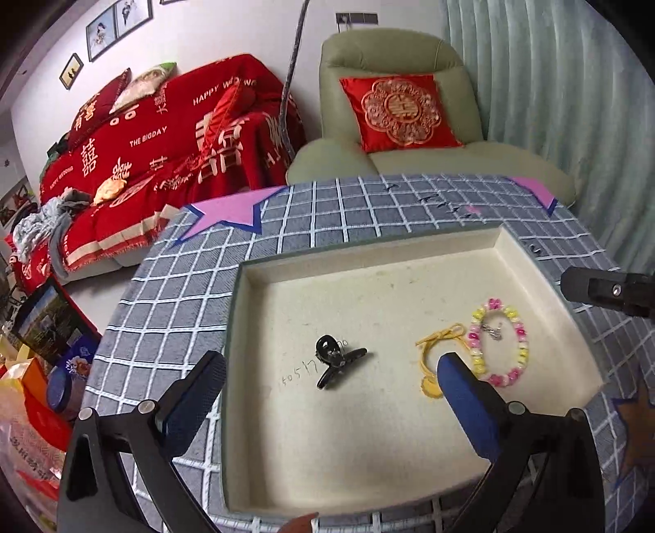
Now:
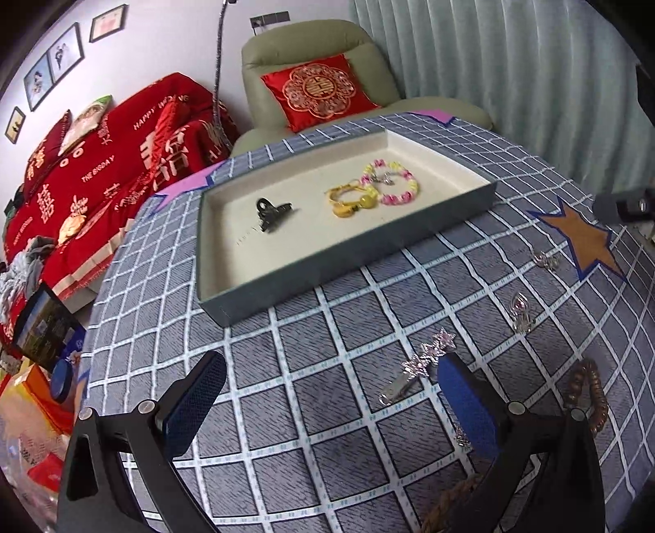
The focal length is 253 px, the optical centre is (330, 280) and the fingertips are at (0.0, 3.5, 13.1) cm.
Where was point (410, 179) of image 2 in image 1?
[522, 343]
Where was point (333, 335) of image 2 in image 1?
out of view
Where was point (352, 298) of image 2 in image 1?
[409, 523]
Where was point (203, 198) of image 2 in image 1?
[241, 270]
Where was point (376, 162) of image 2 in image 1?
[491, 303]
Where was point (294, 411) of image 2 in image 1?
out of view
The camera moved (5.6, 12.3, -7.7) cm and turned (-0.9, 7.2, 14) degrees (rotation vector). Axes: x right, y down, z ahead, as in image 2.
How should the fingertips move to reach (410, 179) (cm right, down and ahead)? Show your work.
Same point in image 1: (522, 343)
Lens distortion: too large to triangulate
Depth ≈ 25.8 cm
Right of the camera ≈ 9.0 cm
Down from the camera ≈ -11.3 cm
Offset = (right, down, depth) - fingertips = (9.0, -11.3, 25.8) - (0.0, 3.5, 13.1) = (9.0, -14.8, 12.7) cm
Between the fingers? no
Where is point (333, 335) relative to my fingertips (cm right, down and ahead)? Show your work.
Same point in image 1: out of view, so can't triangulate
Depth ≈ 16.6 cm
Right of the camera = (x - centre x) × depth / focal length = (333 - 330) × 16.6 / 253 = 0.2 cm
Down from the camera = (y - centre y) × depth / focal length = (335 - 280) × 16.6 / 253 = 3.6 cm
Offset = (right, down, depth) - fingertips = (0.2, 3.6, 16.6) - (0.0, 3.5, 13.1) = (0.2, 0.1, 3.5) cm
Between the fingers? no
